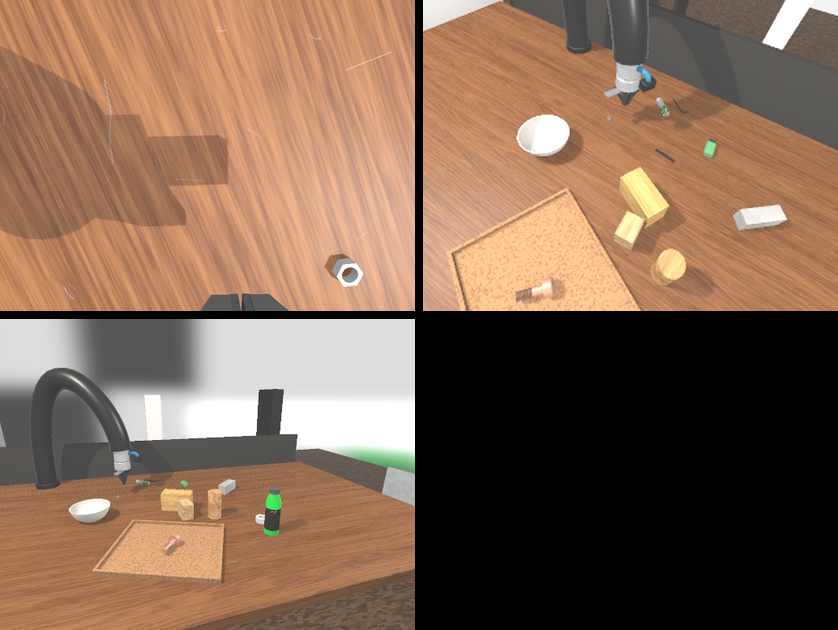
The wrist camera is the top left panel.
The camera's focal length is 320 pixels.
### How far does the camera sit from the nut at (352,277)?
From where the picture was taken, the nut at (352,277) is about 136 millimeters away.

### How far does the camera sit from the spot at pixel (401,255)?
From where the picture was taken, the spot at pixel (401,255) is about 138 millimeters away.

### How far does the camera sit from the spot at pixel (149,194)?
From where the picture was taken, the spot at pixel (149,194) is about 130 millimeters away.

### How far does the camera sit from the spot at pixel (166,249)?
From where the picture was taken, the spot at pixel (166,249) is about 133 millimeters away.

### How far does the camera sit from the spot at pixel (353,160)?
From where the picture was taken, the spot at pixel (353,160) is about 131 millimeters away.

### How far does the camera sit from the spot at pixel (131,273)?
From where the picture was taken, the spot at pixel (131,273) is about 134 millimeters away.

